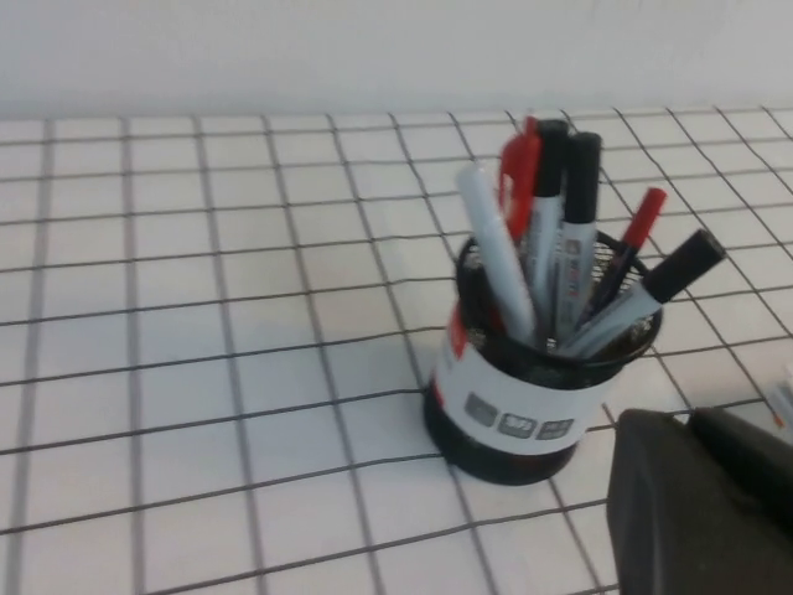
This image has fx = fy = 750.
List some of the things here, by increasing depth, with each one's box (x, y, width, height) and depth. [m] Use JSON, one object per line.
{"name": "whiteboard marker", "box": [556, 229, 170, 129], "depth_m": 0.272}
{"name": "red pen", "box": [498, 117, 43, 123], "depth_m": 0.326}
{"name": "black mesh pen holder", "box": [424, 232, 238, 253], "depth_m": 0.329}
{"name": "whiteboard marker", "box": [524, 120, 45, 227], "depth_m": 0.335}
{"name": "red pen", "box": [577, 187, 90, 140], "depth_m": 0.336}
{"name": "whiteboard marker", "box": [554, 133, 48, 209], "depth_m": 0.340}

